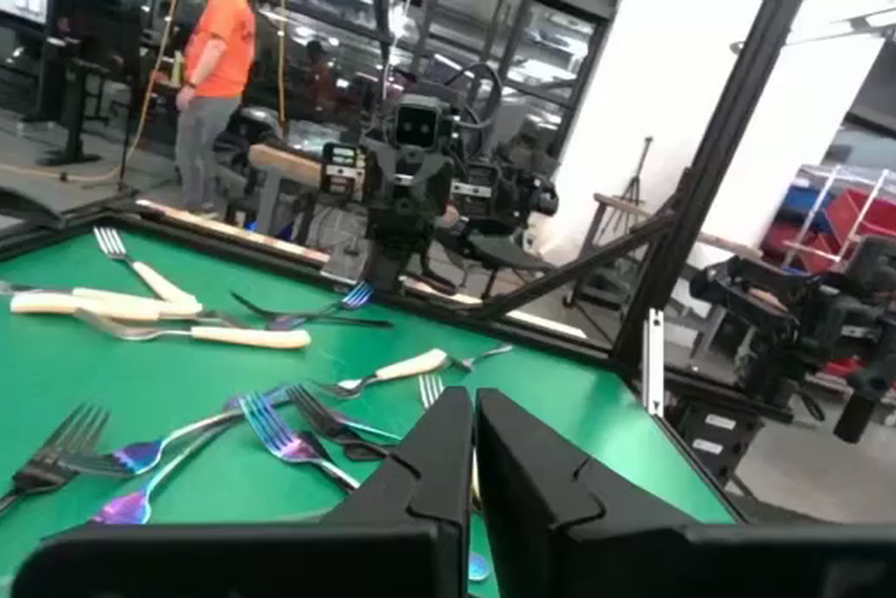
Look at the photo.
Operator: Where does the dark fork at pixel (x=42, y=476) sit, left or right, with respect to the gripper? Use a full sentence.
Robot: Relative to my fingers, the dark fork at pixel (x=42, y=476) is on my left.
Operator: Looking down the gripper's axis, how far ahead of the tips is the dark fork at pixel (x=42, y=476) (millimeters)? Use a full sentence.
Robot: The along-axis distance from the fingertips to the dark fork at pixel (x=42, y=476) works out to 153 mm.
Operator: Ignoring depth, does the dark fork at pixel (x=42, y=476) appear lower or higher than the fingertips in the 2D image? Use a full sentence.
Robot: The dark fork at pixel (x=42, y=476) is lower in the 2D image.
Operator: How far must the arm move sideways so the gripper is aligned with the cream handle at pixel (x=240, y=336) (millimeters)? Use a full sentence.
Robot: Lining my fingers up with the cream handle at pixel (x=240, y=336) takes a sideways move of 179 mm left.
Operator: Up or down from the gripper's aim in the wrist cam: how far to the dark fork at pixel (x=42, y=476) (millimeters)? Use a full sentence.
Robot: Measured in the wrist cam image, the dark fork at pixel (x=42, y=476)'s vertical distance from the end effector's aim line is 128 mm down.
